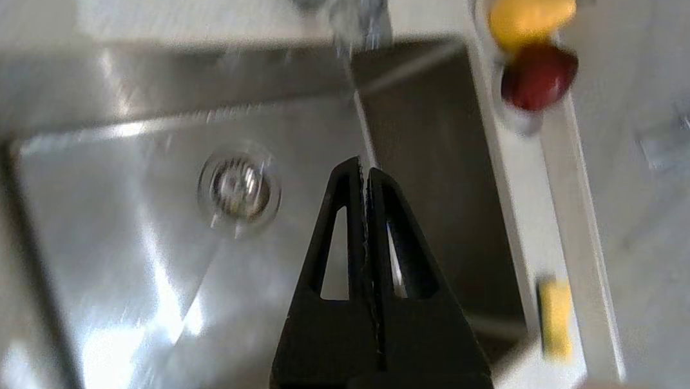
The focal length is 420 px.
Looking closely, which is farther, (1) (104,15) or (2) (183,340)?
(2) (183,340)

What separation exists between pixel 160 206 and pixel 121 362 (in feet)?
0.562

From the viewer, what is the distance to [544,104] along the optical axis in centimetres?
53.3

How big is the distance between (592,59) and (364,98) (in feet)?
1.036

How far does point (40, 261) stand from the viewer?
396mm

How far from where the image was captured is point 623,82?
0.538m

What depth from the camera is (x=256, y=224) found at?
545mm

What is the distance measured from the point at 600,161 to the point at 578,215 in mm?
79

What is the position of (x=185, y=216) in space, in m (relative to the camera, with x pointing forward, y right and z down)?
(0.489, -0.190, 0.026)

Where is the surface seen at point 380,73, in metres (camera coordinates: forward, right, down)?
(0.620, 0.052, -0.178)

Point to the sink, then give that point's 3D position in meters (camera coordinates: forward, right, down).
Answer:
(119, 226), at (0.443, -0.247, 0.035)

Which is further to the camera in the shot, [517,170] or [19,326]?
[517,170]

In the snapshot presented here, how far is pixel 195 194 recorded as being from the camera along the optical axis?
50.0 cm

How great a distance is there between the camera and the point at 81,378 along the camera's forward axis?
40.5 centimetres

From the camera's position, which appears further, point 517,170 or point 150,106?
point 517,170

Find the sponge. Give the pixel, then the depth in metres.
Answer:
(553, 316), 0.559 metres

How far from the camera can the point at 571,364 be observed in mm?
611

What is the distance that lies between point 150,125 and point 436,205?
1.343ft

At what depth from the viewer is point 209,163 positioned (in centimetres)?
51.4
